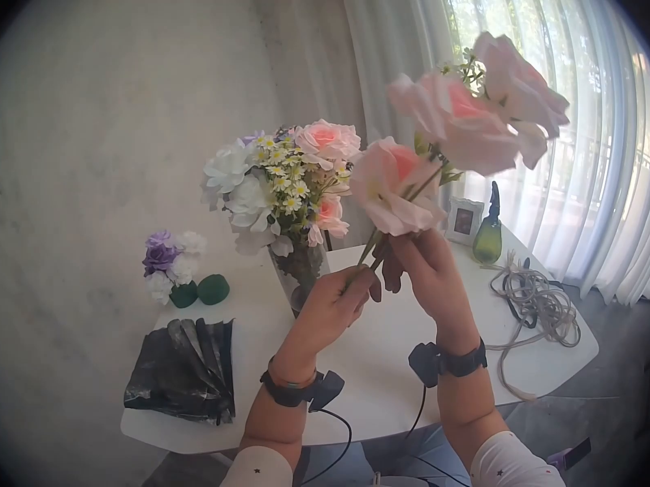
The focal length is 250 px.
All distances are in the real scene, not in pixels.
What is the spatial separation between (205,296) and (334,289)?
0.55 meters

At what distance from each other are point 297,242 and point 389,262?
167mm

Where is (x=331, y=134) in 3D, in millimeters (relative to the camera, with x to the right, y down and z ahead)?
(9, -143, 303)

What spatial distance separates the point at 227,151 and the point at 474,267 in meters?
0.61

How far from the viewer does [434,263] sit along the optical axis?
218mm

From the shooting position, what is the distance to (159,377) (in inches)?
15.20

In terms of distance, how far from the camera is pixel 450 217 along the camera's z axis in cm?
67.7

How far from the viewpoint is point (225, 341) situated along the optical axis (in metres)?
0.51

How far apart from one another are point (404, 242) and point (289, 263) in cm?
22.5

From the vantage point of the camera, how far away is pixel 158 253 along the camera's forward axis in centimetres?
52.6

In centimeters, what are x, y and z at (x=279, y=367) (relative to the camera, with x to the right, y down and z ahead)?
(-5.2, 14.4, 26.0)

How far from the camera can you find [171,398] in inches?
13.60

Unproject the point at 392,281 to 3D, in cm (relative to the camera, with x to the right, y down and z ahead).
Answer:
(7.5, 4.1, 26.6)

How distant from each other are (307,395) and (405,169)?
0.944 feet

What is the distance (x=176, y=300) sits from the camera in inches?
25.16

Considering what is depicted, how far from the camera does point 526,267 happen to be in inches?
19.88

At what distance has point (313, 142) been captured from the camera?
293mm
